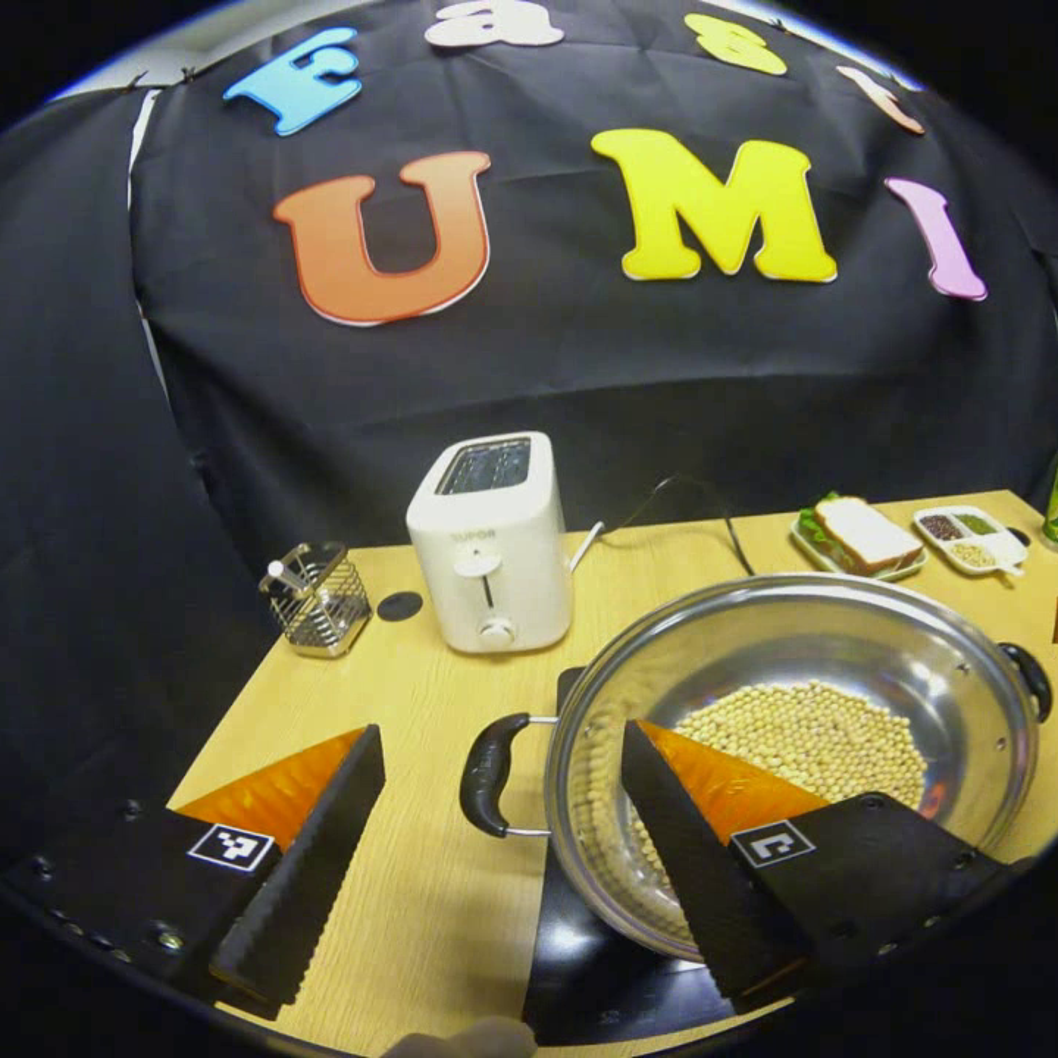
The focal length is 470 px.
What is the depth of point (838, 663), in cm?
24.1
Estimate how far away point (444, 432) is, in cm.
58.2
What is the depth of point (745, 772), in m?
0.101
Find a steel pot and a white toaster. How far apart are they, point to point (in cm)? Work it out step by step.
Steel pot: pixel (792, 634), depth ≈ 25.3 cm
White toaster: pixel (490, 542), depth ≈ 33.4 cm
Difference in the image plane ≈ 20.3 cm
Depth difference = 33.4 − 25.3 = 8.1 cm
Total distance = √(difference in the image plane² + depth difference²) = √(20.3² + 8.1²) = 21.9 cm
